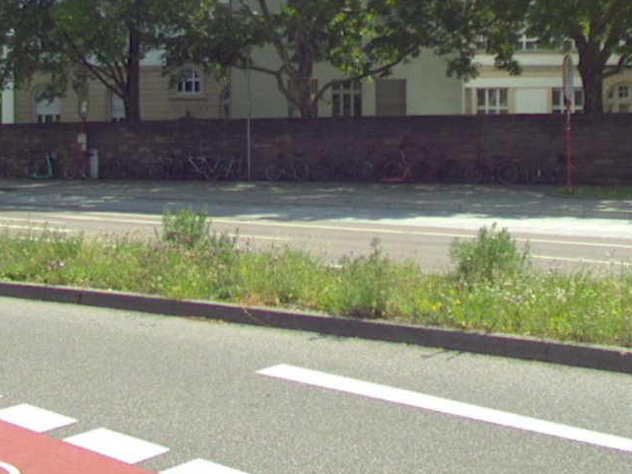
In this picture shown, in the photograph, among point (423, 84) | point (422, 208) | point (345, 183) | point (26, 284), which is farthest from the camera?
point (423, 84)

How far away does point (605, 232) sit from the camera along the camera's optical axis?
1852 centimetres

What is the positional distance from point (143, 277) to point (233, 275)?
0.90 m

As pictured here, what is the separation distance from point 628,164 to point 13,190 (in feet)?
69.1

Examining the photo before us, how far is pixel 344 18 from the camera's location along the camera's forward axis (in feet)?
109

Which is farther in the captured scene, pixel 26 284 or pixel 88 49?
pixel 88 49

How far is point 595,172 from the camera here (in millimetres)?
30522

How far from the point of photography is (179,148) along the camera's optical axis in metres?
36.5

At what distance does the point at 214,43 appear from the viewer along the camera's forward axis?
36.6 meters

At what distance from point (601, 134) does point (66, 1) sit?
17035mm

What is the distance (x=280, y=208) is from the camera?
25.9 metres

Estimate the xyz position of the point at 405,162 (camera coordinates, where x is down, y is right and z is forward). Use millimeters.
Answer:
(-2365, 2879, 31756)

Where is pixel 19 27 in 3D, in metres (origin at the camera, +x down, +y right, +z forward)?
(-7.15, -10.43, 33.59)

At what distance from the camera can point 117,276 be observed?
8526mm

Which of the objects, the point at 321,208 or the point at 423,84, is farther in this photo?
the point at 423,84

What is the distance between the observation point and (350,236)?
56.7 feet

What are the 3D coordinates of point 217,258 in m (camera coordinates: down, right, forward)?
(0.19, -0.93, 9.32)

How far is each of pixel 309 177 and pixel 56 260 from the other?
2384 centimetres

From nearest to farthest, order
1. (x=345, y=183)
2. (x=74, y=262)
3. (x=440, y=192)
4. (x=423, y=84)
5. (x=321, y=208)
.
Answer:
(x=74, y=262) < (x=321, y=208) < (x=440, y=192) < (x=345, y=183) < (x=423, y=84)

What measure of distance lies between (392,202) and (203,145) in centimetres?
1287

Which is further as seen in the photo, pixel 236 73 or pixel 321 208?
pixel 236 73

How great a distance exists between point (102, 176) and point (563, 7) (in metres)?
19.4

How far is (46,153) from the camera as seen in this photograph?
39.7 metres
